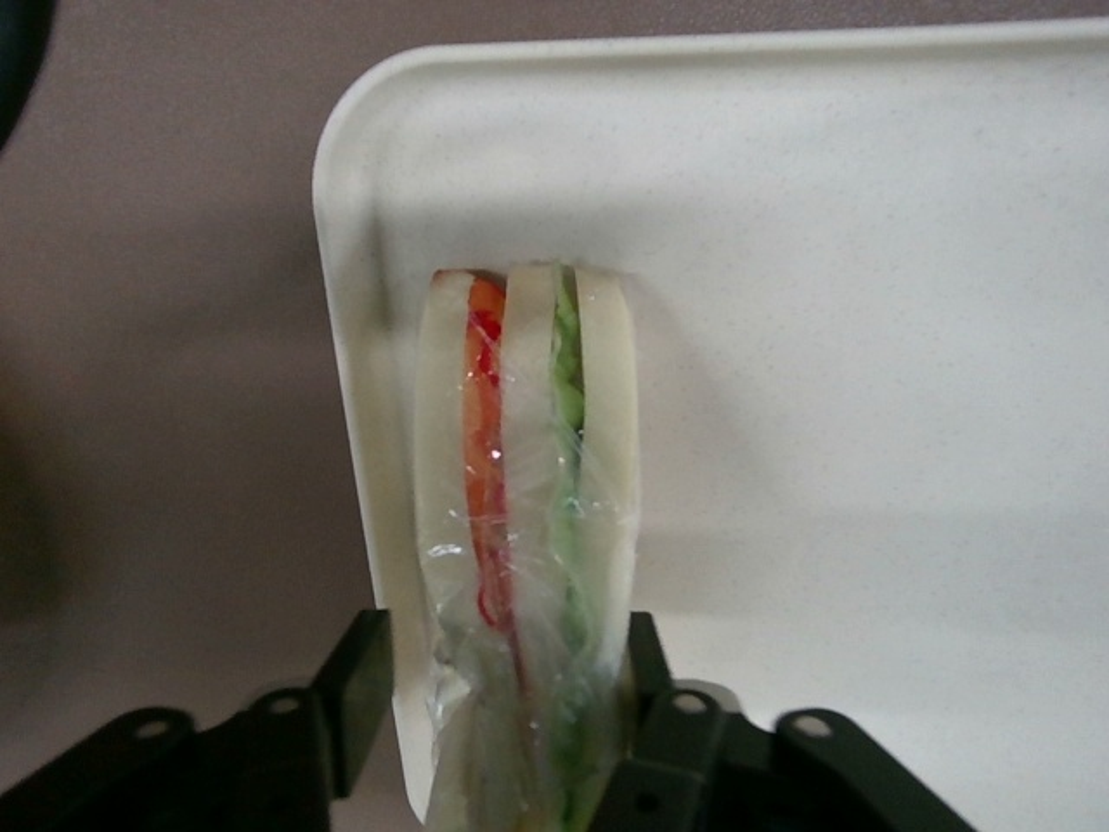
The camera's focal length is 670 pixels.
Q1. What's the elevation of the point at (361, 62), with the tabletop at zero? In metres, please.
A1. 0.000

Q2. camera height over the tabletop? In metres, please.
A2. 0.173

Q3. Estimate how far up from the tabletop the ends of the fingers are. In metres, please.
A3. 0.046

